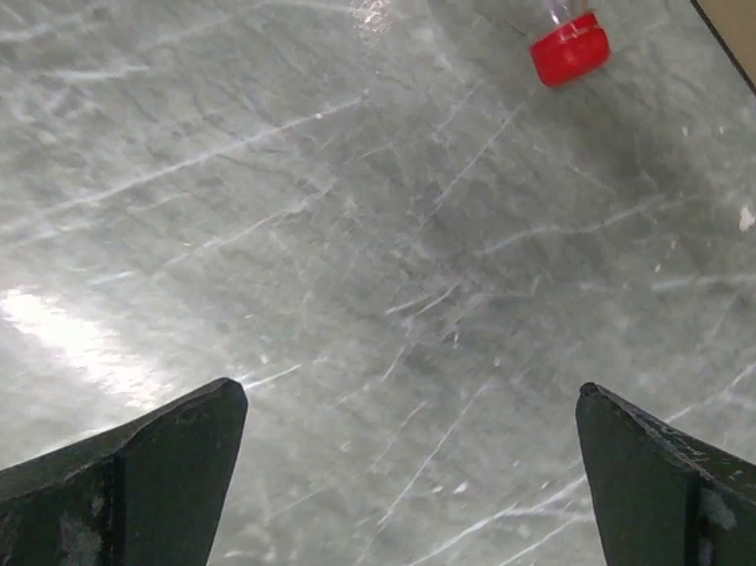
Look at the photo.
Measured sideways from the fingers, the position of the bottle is 6 centimetres right.
